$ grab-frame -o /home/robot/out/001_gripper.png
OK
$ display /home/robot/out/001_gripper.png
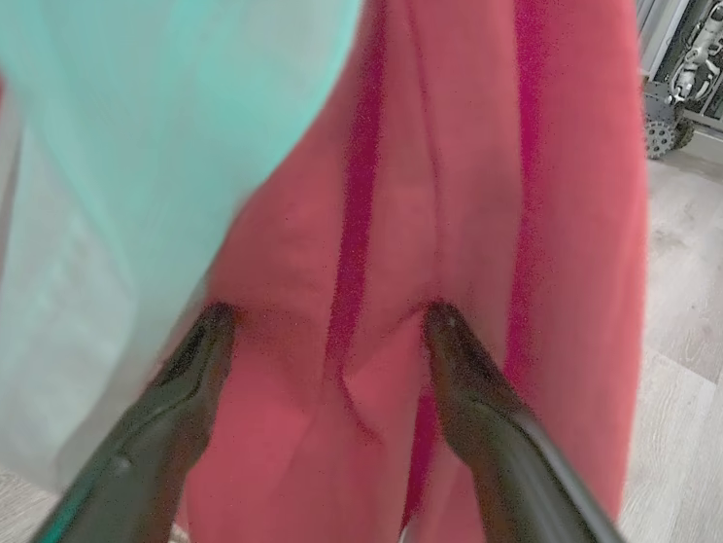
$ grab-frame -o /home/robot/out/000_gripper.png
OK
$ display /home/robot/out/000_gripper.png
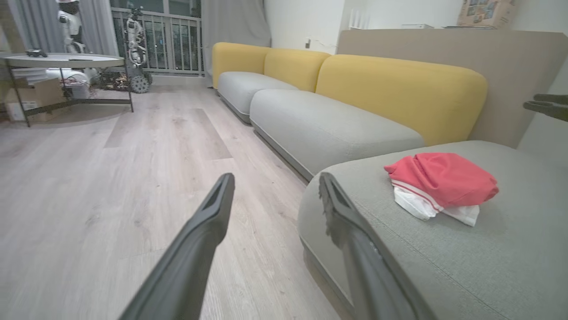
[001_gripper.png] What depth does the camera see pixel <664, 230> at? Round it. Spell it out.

one hundred eighty-two centimetres

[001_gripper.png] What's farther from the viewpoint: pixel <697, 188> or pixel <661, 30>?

pixel <661, 30>

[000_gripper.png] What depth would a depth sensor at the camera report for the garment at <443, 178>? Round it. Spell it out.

forty-three centimetres

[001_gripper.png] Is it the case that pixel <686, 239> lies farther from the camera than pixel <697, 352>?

yes

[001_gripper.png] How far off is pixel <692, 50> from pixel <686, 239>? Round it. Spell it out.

one hundred forty-two centimetres

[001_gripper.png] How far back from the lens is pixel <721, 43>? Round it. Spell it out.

two hundred fifty-nine centimetres

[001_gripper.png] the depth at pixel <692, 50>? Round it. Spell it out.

two hundred fifty-eight centimetres

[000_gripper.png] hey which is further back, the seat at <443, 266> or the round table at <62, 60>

the round table

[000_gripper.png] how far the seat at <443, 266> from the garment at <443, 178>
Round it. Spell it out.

seventeen centimetres

